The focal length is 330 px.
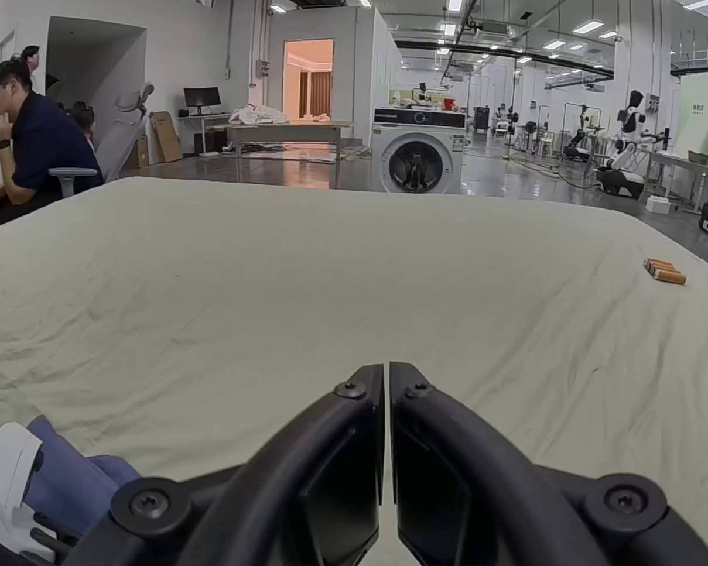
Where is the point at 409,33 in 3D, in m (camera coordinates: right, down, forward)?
(1.247, -6.163, 6.593)

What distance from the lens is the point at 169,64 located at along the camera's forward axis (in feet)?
14.445

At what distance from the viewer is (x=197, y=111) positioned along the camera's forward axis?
5239 mm

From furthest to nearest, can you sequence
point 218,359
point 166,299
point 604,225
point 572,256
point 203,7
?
1. point 203,7
2. point 604,225
3. point 572,256
4. point 166,299
5. point 218,359

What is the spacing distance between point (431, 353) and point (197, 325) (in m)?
0.294

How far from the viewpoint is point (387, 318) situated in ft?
1.419

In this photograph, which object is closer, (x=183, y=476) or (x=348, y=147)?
(x=183, y=476)

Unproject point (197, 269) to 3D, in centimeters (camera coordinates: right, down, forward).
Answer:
(-26.9, -1.5, 53.5)

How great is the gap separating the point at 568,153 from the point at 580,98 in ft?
4.656

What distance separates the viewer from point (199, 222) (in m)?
0.742

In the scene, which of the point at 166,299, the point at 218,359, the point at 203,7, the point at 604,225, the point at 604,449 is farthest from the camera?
the point at 203,7

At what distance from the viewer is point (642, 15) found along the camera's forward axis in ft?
10.402

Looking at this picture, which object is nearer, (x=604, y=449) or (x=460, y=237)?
(x=604, y=449)

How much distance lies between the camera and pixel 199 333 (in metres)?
0.396

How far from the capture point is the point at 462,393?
31.3 centimetres

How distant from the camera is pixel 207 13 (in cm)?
465.1

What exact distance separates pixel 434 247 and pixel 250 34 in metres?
6.883

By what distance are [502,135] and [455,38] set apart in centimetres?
266.7

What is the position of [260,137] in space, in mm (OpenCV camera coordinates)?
(-649, -947, 2042)

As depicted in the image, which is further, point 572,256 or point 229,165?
point 229,165

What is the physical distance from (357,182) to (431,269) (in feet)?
11.507

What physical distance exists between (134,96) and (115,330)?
1.619 meters

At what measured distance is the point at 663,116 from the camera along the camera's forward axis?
3.953m
